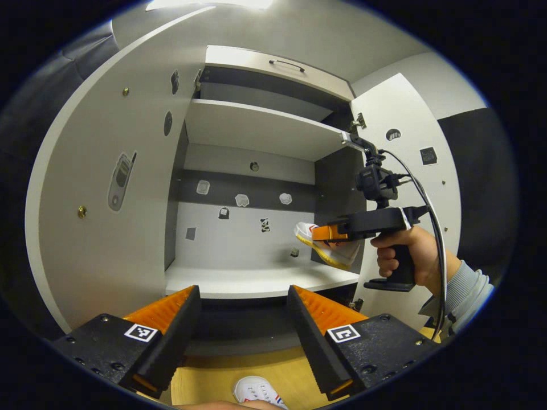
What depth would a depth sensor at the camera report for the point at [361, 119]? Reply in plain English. Roughly 430 mm from the viewpoint.
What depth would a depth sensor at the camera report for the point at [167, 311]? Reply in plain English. Roughly 86 mm from the viewpoint.
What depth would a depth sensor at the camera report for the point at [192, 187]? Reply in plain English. Roughly 518 mm from the viewpoint.
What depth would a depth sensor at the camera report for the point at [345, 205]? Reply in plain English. Roughly 518 mm from the viewpoint.
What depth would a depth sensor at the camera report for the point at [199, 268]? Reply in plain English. Roughly 432 mm from the viewpoint.
